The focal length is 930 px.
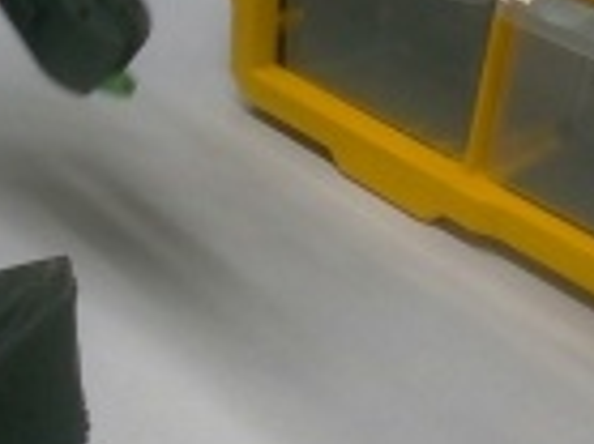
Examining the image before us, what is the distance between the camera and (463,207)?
1.171 ft

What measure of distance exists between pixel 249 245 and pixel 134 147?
88 mm

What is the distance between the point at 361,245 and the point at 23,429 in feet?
0.934

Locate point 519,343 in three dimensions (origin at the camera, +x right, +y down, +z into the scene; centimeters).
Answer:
(7.7, 4.2, 31.5)

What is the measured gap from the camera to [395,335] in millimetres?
316

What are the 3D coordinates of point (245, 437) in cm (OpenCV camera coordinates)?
(-1.5, 6.3, 27.2)

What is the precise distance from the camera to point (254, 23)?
0.420 metres

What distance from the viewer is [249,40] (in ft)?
1.393

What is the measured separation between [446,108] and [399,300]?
8.3 centimetres

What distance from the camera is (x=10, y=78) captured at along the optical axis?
1.510ft

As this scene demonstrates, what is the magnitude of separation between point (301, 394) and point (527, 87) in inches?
5.44

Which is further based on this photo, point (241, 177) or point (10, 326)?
point (241, 177)

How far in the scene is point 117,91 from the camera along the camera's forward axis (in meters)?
0.254

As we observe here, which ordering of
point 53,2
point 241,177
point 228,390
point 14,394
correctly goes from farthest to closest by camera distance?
point 241,177 > point 228,390 > point 53,2 > point 14,394

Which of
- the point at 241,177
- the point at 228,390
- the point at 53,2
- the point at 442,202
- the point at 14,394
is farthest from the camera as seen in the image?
the point at 241,177

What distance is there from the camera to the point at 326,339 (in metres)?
0.313

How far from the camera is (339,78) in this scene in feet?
1.330

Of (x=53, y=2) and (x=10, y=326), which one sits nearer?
(x=10, y=326)

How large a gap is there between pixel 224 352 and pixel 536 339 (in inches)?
4.25

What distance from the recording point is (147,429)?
0.273 meters

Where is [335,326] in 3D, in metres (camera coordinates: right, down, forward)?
(0.014, 0.036, 0.319)

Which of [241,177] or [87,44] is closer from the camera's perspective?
[87,44]

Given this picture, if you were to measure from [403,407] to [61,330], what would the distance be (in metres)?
0.212
